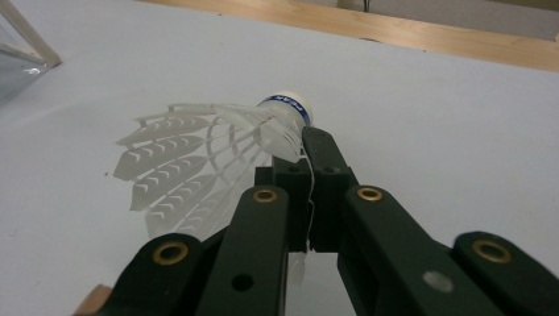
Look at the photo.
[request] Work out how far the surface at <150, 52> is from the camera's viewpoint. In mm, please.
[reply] 247
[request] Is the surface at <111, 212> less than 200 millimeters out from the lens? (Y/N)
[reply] Y
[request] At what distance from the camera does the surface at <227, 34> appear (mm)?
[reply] 267
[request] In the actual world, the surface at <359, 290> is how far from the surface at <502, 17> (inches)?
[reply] 73.3
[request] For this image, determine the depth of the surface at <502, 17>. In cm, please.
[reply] 140.2
